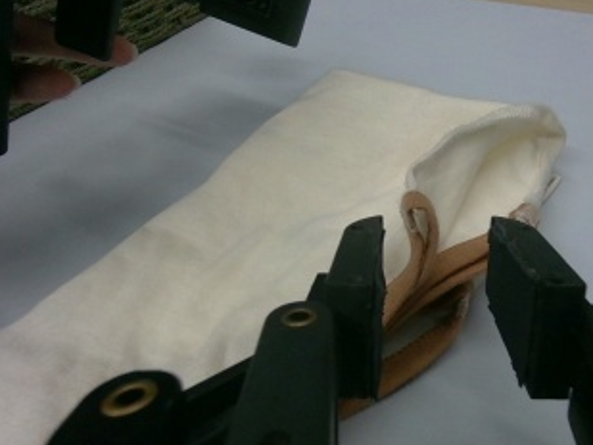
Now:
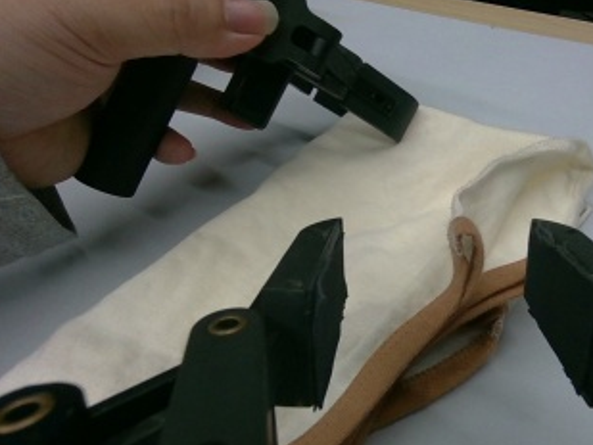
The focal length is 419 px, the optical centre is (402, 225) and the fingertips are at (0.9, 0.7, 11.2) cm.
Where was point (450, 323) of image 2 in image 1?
[409, 305]
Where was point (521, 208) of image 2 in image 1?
[484, 179]
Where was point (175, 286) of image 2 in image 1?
[119, 286]
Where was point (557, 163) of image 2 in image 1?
[521, 131]
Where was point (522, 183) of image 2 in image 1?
[484, 153]
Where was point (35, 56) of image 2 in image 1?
out of view
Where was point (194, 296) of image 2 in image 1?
[140, 295]
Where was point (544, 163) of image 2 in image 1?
[506, 132]
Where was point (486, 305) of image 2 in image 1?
[448, 284]
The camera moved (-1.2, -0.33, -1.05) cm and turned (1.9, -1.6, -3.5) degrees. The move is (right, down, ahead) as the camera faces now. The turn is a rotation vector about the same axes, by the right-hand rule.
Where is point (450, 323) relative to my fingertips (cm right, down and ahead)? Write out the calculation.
Match in image 1: (409, 305)
Lens distortion: small
Corrected for the turn = (409, 305) rotated by (-1.9, 1.6, 3.5) degrees = (415, 320)
Disparity in x = 415 − 450 = -35 px
Pixels from centre = 415 − 402 = 13 px
Depth = (focal length × move right − pixels from centre × move ahead) ÷ disparity = (419 × (-1.2) − 13 × (-1.05)) ÷ (-35) = (-502.8 − (-13.65)) ÷ (-35) = -489.15 ÷ (-35) = 14.0 cm
Right of the camera = (x − centre x) × depth ÷ focal length = (450 − 402) × 14.0 ÷ 419 = 1.6 cm
Down from the camera = (y − centre y) × depth ÷ focal length = (323 − 225) × 14.0 ÷ 419 = 3.3 cm
From the fingertips = (right, down, depth) − fingertips = (1.6, 3.3, 14.0) − (0.9, 0.7, 11.2) = (0.7, 2.6, 2.8) cm
Between the fingers? no
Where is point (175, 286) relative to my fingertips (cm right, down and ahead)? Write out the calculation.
Match in image 1: (119, 286)
Lens distortion: small
Corrected for the turn = (119, 286) rotated by (-1.9, 1.6, 3.5) degrees = (131, 282)
Disparity in x = 131 − 175 = -44 px
Pixels from centre = 131 − 402 = -271 px
Depth = (focal length × move right − pixels from centre × move ahead) ÷ disparity = (419 × (-1.2) − (-271) × (-1.05)) ÷ (-44) = (-502.8 − 284.55) ÷ (-44) = -787.35 ÷ (-44) = 17.9 cm
Right of the camera = (x − centre x) × depth ÷ focal length = (175 − 402) × 17.9 ÷ 419 = -9.7 cm
Down from the camera = (y − centre y) × depth ÷ focal length = (286 − 225) × 17.9 ÷ 419 = 2.6 cm
From the fingertips = (right, down, depth) − fingertips = (-9.7, 2.6, 17.9) − (0.9, 0.7, 11.2) = (-10.6, 1.9, 6.7) cm
Between the fingers? no
